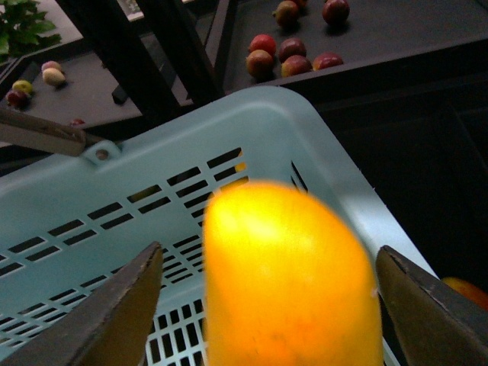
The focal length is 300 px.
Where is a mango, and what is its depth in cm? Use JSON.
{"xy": [290, 282], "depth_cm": 8.8}
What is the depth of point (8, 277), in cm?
22.6
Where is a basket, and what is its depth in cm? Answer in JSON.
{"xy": [190, 144], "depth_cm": 19.3}
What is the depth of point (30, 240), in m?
0.218
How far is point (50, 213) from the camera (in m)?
0.197
